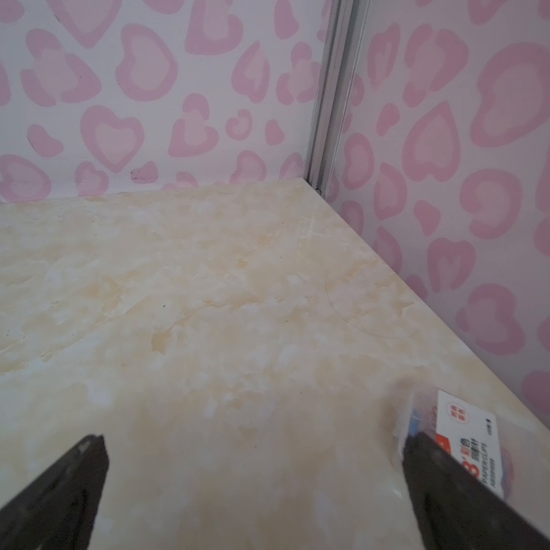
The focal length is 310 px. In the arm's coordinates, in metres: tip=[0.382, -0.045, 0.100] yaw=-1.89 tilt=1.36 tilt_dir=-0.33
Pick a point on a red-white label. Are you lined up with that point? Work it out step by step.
Red-white label: pixel (464, 425)
Where the gripper would land if lowered vertically: (241, 541)
Error right in the image ≈ 0.128 m
Error up in the image ≈ 0.046 m
Image right, in the arm's axes = (cos(yaw), sin(yaw)) = (cos(-1.89), sin(-1.89)) = (-0.314, -0.949)
Image up, in the arm's axes = (-sin(yaw), cos(yaw)) = (0.949, -0.314)
Move = error right × image right + error up × image up = 0.128 × (-0.314, -0.949) + 0.046 × (0.949, -0.314) = (0.003, -0.136) m
Goal = tip + move = (0.382, -0.045) + (0.003, -0.136) = (0.385, -0.181) m
Length of the move = √(0.003² + (-0.136)²) = 0.136 m
Lined up (within 0.02 m)? 0.136 ≥ 0.02, so no
